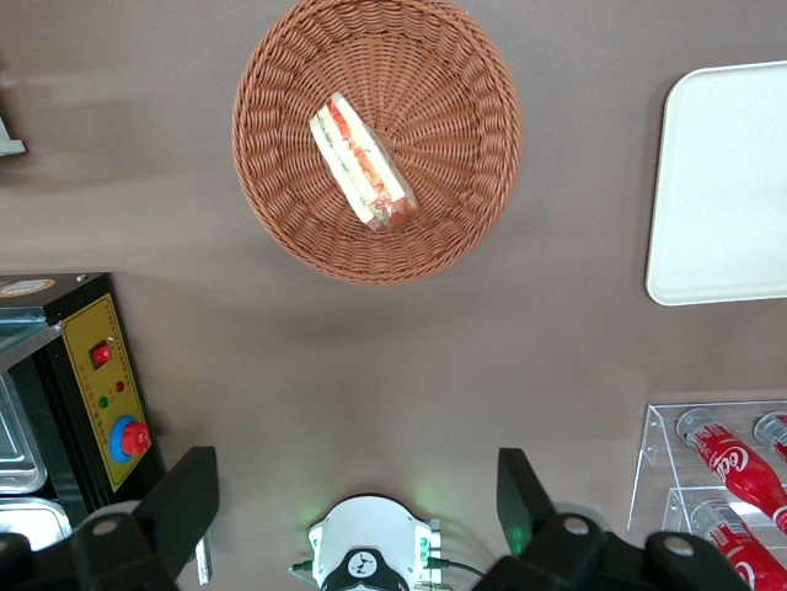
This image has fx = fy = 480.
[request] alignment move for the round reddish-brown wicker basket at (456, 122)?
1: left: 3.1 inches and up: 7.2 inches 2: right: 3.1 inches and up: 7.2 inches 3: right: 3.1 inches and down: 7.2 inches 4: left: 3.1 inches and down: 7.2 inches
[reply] 2: right: 3.1 inches and up: 7.2 inches
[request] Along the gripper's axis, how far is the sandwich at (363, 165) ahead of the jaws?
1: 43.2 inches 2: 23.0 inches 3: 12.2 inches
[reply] 3: 12.2 inches
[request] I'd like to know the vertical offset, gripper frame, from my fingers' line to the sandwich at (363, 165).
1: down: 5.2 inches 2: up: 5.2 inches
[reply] 2: up: 5.2 inches
